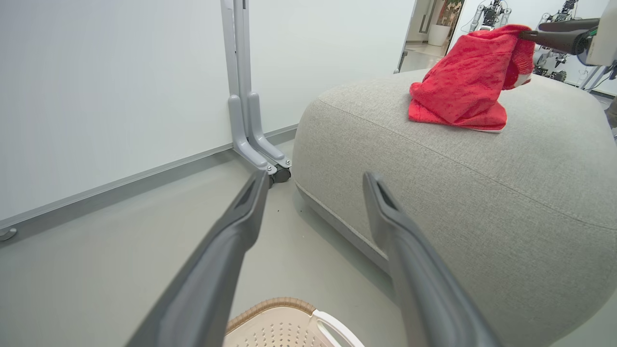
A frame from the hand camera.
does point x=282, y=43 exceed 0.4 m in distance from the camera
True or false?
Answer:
True
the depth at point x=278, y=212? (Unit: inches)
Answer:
Close to 26 in.
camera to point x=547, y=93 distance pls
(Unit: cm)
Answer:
Depth: 57 cm.
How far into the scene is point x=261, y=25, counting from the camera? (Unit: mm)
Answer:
671 mm from the camera.
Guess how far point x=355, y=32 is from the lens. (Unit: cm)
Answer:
Depth: 94 cm.
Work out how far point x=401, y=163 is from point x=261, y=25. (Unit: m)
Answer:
About 0.58 m apart.
